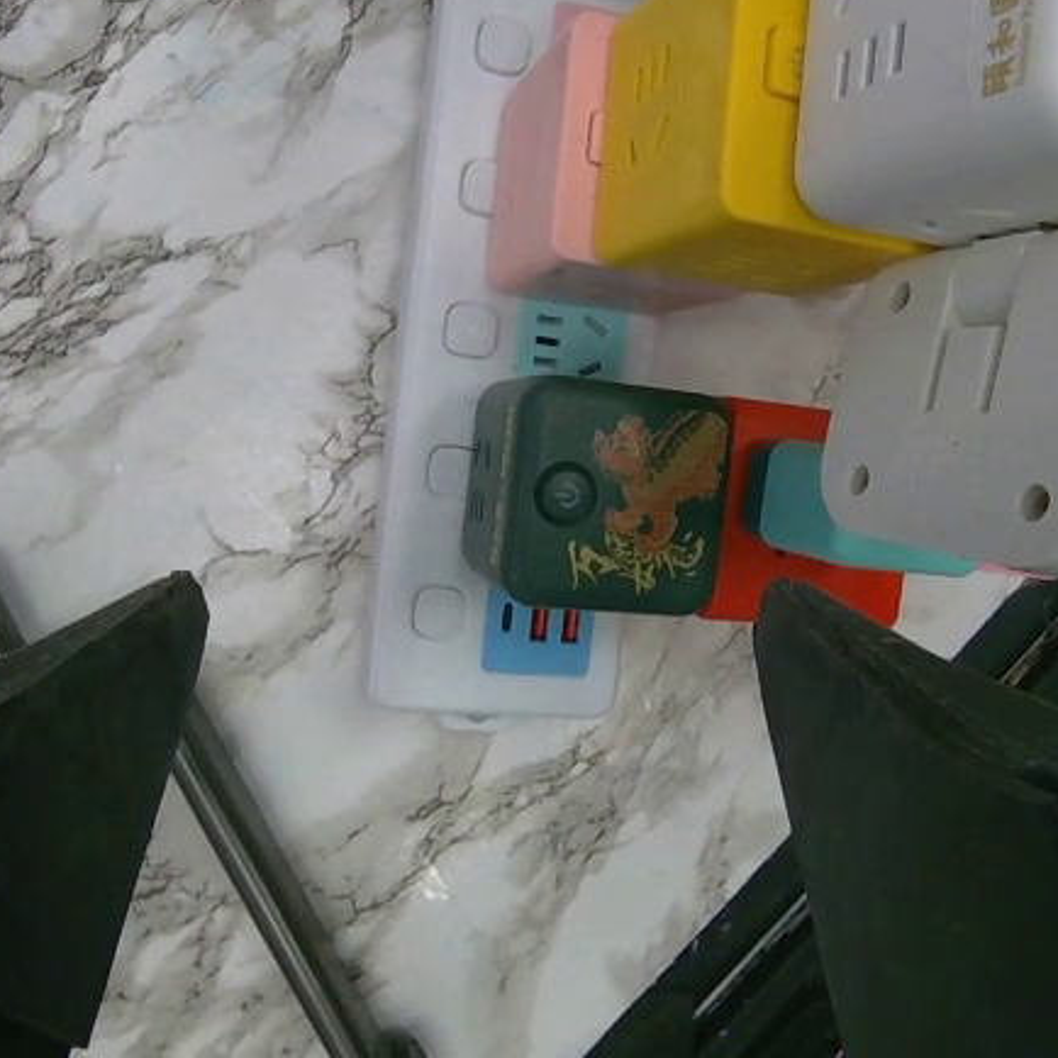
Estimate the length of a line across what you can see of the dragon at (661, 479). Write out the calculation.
Actual size ≈ 2.8 cm
Endpoints: (659, 433), (665, 548)
Size in the image = √((665 - 659)² + (548 - 433)²) = 115 px
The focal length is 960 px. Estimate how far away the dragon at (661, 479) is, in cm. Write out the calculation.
Depth = focal length · actual size / size in the image = 960 · 2.8 / 115 = 23.4 cm
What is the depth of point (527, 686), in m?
0.292
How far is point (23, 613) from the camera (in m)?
0.313
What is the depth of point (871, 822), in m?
0.101
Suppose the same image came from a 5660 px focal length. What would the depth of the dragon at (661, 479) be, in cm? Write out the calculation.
Depth = focal length · actual size / size in the image = 5660 · 2.8 / 115 = 137.8 cm
